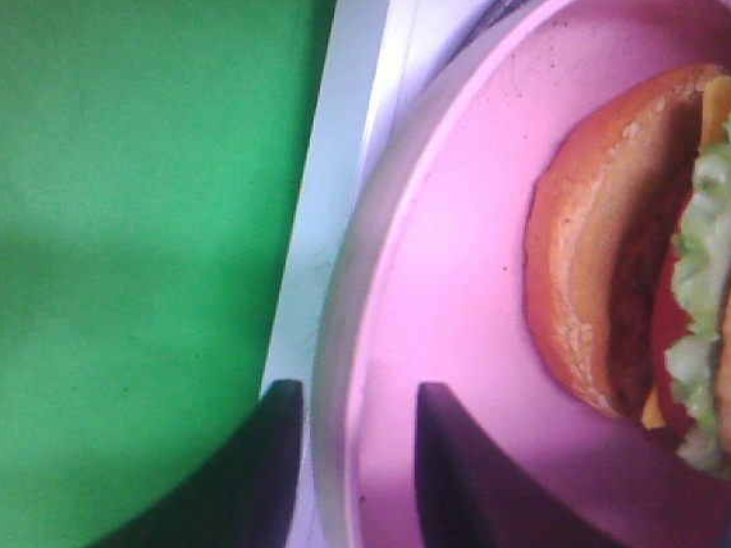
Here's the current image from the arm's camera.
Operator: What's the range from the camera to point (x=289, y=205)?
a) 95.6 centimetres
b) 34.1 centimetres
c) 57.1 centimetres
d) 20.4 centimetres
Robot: d
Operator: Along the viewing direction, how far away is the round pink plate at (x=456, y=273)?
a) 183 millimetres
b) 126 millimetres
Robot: a
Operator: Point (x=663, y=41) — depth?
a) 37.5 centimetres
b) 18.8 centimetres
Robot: b
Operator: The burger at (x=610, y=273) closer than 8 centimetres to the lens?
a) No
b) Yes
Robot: a
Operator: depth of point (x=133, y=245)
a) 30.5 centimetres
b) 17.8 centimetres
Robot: b
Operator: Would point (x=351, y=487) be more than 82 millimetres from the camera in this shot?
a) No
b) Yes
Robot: b
